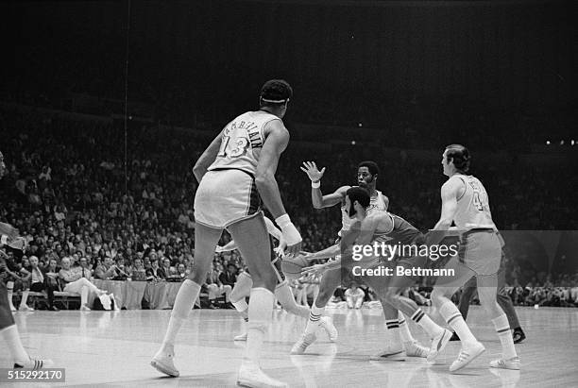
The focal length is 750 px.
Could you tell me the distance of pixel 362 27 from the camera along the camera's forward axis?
902 inches

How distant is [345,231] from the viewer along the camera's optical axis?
22.1 feet

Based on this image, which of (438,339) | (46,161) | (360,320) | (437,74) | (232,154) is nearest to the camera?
(232,154)

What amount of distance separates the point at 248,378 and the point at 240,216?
0.87 m

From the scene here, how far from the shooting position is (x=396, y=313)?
247 inches

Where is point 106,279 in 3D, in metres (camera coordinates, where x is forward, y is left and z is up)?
(14.55, 3.54, -1.67)

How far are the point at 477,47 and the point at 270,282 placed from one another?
19721 millimetres

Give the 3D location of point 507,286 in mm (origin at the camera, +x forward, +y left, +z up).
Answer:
(21406, -6235, -2639)

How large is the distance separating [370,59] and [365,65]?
24cm

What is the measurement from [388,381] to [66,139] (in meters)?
17.2

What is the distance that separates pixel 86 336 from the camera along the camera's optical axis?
24.0 ft

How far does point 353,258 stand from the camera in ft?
21.6

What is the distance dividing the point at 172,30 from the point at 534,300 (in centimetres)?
1328

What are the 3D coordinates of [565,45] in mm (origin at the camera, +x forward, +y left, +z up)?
(20859, -7676, 4120)

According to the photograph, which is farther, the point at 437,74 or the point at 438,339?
the point at 437,74

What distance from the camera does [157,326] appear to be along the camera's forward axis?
9547 mm

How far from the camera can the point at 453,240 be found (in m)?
11.6

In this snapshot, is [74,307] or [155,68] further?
[155,68]

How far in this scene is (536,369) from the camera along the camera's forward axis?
17.8 feet

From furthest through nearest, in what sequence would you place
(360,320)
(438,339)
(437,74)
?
(437,74) > (360,320) > (438,339)

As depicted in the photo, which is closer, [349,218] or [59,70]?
[349,218]

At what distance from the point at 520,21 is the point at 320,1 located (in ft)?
19.7

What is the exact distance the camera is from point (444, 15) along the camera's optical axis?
2252 centimetres
